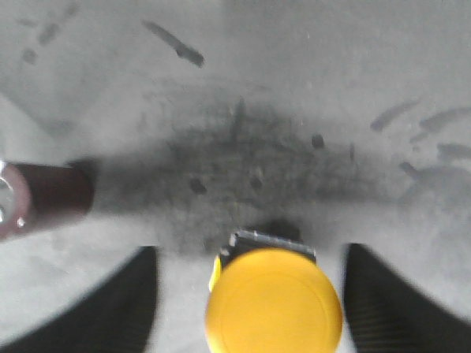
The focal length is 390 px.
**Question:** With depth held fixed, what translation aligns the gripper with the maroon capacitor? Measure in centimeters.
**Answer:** 7.5 centimeters to the left; 1.3 centimeters up

